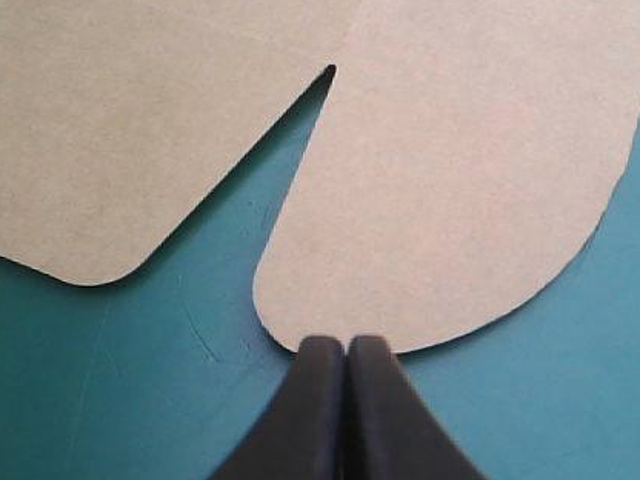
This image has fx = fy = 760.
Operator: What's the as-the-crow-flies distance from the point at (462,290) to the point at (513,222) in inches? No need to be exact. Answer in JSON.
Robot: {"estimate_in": 1}
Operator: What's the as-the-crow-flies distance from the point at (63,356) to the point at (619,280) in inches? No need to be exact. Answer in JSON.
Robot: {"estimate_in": 7}
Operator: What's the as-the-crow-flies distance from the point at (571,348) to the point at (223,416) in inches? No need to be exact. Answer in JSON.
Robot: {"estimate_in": 4}
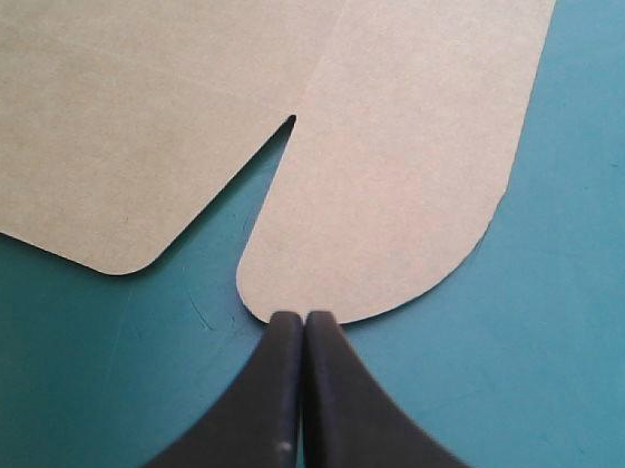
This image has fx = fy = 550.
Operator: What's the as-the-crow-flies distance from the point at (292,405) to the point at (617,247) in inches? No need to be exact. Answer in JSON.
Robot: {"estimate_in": 8}
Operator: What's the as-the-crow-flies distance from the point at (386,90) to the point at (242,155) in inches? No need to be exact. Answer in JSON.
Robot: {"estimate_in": 3}
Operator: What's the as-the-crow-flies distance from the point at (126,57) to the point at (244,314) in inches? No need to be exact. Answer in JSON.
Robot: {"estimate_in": 6}
